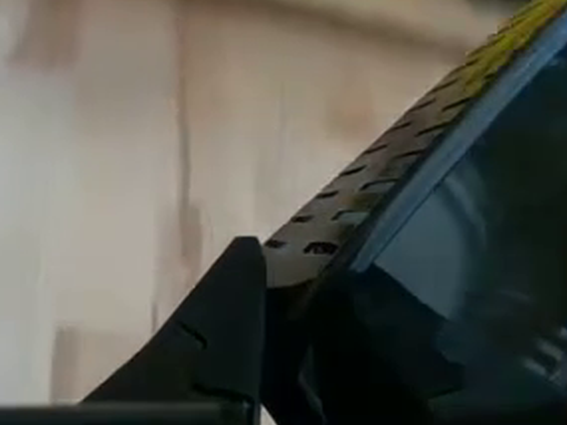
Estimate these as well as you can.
Between the point at x=434, y=386 and the point at x=100, y=219, what's the distance?
a. 0.120m
b. 0.257m
b

How much distance separates the camera from the point at x=426, y=84?
a. 0.239m
b. 0.392m
b

Depth to the point at x=394, y=26, please.
a. 0.396m
b. 0.810m
c. 1.659m
a

Find the distance between the point at x=100, y=219 and the camera.
a. 0.300m
b. 0.516m
a

Which of the point at x=96, y=153 and the point at x=363, y=86 is at the front, depth-wise?
a. the point at x=96, y=153
b. the point at x=363, y=86
a

How far does the camera sit from the point at x=209, y=290?
a. 0.187m
b. 0.085m
c. 0.039m
d. 0.018m
b

What is the distance between the camera and the point at x=434, y=386?
a. 0.013m
b. 0.063m
c. 0.037m
d. 0.022m
b

